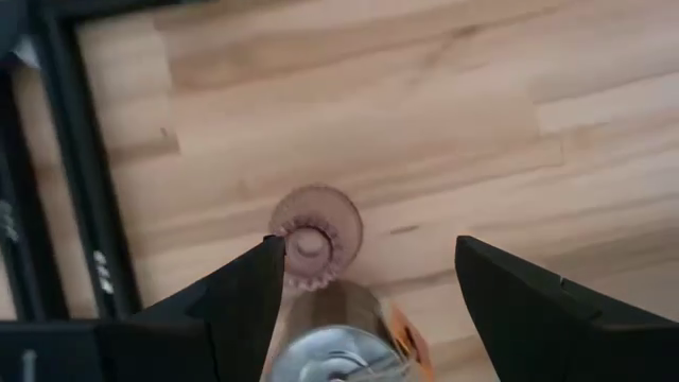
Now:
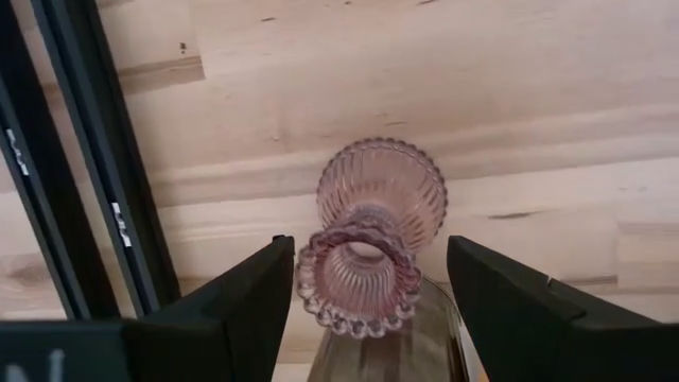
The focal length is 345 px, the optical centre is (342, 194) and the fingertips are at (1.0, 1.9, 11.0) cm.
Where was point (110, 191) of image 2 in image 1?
[96, 244]
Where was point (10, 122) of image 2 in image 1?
[7, 195]
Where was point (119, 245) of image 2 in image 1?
[99, 292]
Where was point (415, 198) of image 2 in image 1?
[339, 222]
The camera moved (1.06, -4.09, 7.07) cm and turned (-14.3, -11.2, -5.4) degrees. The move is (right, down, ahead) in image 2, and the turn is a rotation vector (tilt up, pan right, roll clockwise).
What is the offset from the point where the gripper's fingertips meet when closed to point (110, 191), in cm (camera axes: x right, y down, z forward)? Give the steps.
Same point in image 1: (96, 244)
Lens distortion: small
With the camera's turn undone = (96, 244) rotated by (14.3, 11.2, 5.4) degrees = (187, 139)
Parallax in x = 187 - 110 = 77 px
Pixels from centre = 187 - 342 = -155 px
Depth = (focal length · move right - pixels from centre · move ahead) / parallax = (345 · 1.06 - (-155) · 7.07) / 77 = (365.7 - (-1095.85)) / 77 = 1461.55 / 77 = 19.0 cm
Right of the camera ≈ -12.9 cm
Down from the camera ≈ -0.2 cm
From the fingertips = (right, down, depth) - fingertips = (-12.9, -0.2, 19.0) - (1.0, 1.9, 11.0) = (-13.9, -2.1, 8.0) cm
Would the fingertips close on that exact spot? no
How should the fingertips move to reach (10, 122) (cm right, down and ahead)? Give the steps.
Same point in image 1: (7, 195)
Lens distortion: small
With the camera's turn undone = (7, 195) rotated by (14.3, 11.2, 5.4) degrees = (114, 88)
Parallax in x = 114 - 10 = 104 px
Pixels from centre = 114 - 342 = -228 px
Depth = (focal length · move right - pixels from centre · move ahead) / parallax = (345 · 1.06 - (-228) · 7.07) / 104 = (365.7 - (-1611.96)) / 104 = 1977.66 / 104 = 19.0 cm
Right of the camera ≈ -18.6 cm
Down from the camera ≈ -4.0 cm
From the fingertips = (right, down, depth) - fingertips = (-18.6, -4.0, 19.0) - (1.0, 1.9, 11.0) = (-19.6, -5.9, 8.0) cm
Would the fingertips close on that exact spot? no
